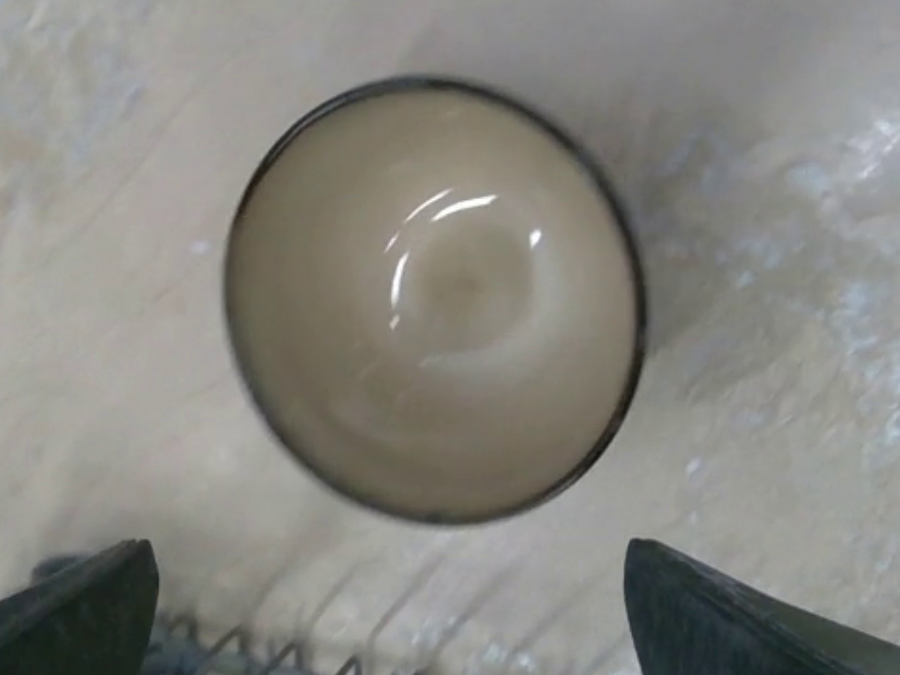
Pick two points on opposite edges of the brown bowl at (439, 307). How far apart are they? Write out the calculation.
Actual size: about 12.9 cm
Opposite edges: (435, 78), (435, 522)
Apparent size = 522 - 78 = 444 px
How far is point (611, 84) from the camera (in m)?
0.264
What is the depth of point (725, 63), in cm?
25.0
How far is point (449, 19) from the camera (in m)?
0.280
